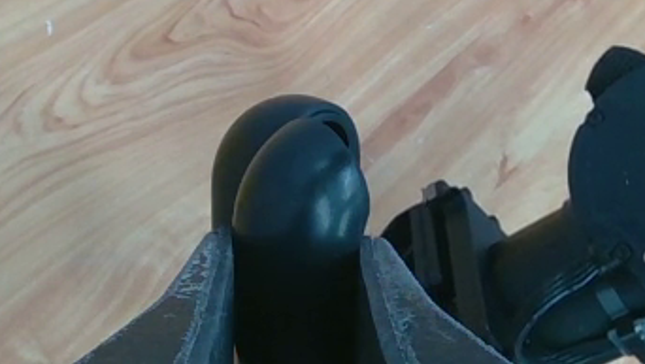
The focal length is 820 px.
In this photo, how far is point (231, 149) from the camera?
0.157 m

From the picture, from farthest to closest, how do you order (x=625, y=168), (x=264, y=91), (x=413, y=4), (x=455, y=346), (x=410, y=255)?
1. (x=413, y=4)
2. (x=264, y=91)
3. (x=410, y=255)
4. (x=625, y=168)
5. (x=455, y=346)

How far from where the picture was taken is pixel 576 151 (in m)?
0.212

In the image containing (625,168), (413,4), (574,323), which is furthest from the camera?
(413,4)

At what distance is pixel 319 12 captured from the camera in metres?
0.451

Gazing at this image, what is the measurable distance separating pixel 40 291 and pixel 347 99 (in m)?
0.191

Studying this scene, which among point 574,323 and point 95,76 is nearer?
point 574,323

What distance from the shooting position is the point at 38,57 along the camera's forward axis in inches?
14.43

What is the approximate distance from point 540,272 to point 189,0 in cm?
22.9

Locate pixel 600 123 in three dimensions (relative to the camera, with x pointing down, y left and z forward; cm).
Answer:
(-1.5, -7.1, 21.0)

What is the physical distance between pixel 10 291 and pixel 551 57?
36.4cm

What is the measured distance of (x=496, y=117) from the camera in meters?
0.494

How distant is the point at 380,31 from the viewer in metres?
0.468

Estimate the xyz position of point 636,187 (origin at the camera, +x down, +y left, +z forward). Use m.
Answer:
(0.001, -0.078, 0.203)

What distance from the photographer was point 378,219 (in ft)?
1.421

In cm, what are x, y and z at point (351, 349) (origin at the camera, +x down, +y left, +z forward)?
(2.8, -0.5, 13.9)

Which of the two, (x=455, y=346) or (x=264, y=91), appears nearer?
(x=455, y=346)

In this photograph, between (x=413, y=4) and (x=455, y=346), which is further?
(x=413, y=4)

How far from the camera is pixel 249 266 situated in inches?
5.31

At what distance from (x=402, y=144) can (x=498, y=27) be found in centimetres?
12.0

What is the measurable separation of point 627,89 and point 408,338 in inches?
5.30

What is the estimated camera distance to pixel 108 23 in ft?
1.272

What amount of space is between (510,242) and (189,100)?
17.7cm
